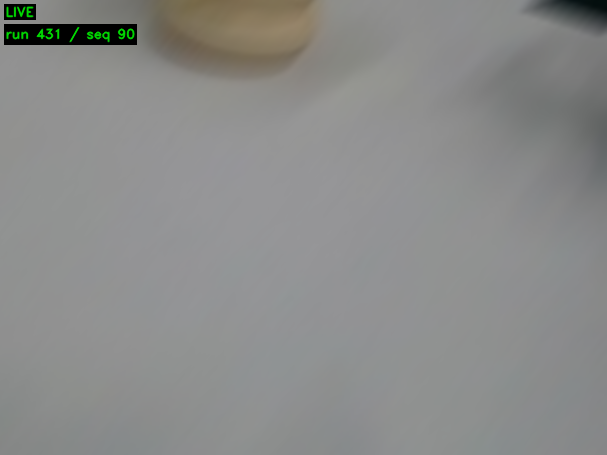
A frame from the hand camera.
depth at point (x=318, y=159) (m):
0.340
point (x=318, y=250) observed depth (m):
0.288
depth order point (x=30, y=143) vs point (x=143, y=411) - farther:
point (x=30, y=143)
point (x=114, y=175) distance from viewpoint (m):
0.296
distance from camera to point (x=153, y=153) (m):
0.316
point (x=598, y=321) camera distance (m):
0.293
